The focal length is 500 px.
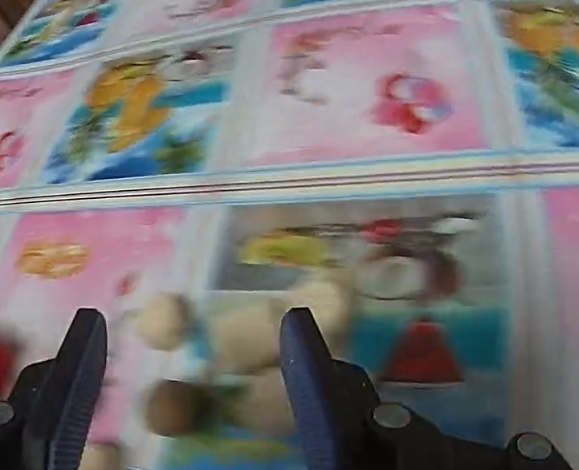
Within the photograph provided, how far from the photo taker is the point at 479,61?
0.24m

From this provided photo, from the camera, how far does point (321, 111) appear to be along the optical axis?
25.3 centimetres

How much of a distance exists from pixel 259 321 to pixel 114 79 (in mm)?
241

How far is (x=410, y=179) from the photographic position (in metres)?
0.21

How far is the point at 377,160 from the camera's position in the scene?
0.23 m

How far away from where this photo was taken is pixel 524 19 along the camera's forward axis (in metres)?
0.25

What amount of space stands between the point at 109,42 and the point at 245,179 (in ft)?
0.72

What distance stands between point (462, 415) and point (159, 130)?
223 millimetres

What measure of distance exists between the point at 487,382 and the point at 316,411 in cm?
9.7

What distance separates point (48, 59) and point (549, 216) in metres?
0.40

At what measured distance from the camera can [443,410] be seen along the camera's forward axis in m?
0.16

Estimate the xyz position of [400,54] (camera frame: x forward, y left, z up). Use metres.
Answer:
(0.260, -0.065, 0.099)

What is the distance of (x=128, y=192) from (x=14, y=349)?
10.5 cm

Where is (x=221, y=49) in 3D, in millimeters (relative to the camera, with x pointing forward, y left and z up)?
(311, 43, 124)

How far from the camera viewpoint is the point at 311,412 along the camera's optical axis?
9.3 cm

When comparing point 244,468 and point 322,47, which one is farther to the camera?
point 322,47

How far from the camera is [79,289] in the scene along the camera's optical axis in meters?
0.23

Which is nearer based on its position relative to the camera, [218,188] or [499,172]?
[499,172]

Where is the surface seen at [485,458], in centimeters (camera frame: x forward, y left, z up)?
(8.1, -3.8, -4.2)

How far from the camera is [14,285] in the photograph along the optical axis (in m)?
0.24

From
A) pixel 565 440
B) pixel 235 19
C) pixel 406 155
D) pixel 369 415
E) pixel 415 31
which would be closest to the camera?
pixel 369 415

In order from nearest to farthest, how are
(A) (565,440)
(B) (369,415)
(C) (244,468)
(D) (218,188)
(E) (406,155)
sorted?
(B) (369,415) → (A) (565,440) → (C) (244,468) → (E) (406,155) → (D) (218,188)

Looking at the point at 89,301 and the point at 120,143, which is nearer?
the point at 89,301
